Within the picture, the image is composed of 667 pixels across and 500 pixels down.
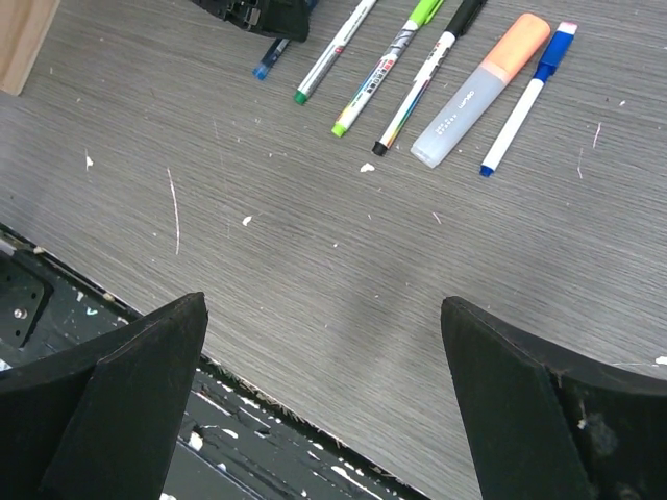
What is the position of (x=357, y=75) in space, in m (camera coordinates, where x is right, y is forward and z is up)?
(0.024, 0.319, 0.140)

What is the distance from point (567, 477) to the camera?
0.073 metres

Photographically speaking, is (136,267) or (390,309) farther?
(136,267)

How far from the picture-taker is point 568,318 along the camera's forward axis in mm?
258

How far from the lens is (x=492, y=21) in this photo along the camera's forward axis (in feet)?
0.956

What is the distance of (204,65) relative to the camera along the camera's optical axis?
0.366 meters

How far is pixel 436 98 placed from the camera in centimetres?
29.8

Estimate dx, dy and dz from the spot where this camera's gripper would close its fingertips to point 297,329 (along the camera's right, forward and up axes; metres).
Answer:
(-0.021, 0.164, -0.039)

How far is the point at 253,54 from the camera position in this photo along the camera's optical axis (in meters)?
0.350

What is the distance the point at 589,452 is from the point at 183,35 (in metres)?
0.427

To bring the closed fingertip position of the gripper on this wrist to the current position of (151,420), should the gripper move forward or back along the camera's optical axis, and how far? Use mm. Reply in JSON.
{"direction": "back", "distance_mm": 45}

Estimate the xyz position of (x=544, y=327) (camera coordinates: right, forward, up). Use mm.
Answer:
(139, 262, -47)

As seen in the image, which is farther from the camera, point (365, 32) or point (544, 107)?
point (365, 32)

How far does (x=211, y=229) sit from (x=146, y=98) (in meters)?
0.150

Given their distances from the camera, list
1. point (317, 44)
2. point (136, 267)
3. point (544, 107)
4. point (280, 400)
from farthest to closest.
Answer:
point (136, 267) → point (317, 44) → point (280, 400) → point (544, 107)

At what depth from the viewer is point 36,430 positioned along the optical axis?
0.064m

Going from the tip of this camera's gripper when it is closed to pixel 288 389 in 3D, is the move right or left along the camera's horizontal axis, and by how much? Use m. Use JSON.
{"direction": "left", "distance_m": 0.028}

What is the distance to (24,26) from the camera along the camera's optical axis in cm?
41.3

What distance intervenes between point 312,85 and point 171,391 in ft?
0.890

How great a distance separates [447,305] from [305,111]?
23.6 centimetres

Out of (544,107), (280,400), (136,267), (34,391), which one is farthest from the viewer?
(136,267)

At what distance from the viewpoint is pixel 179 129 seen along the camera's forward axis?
36.7 cm

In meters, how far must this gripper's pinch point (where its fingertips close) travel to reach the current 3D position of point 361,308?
0.154

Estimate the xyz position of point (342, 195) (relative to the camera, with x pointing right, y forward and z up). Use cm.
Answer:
(1.1, 31.3, 4.5)

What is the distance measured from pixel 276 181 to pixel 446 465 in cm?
24.1

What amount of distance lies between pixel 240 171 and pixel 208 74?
9.9 cm

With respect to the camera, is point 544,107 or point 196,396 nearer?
point 544,107
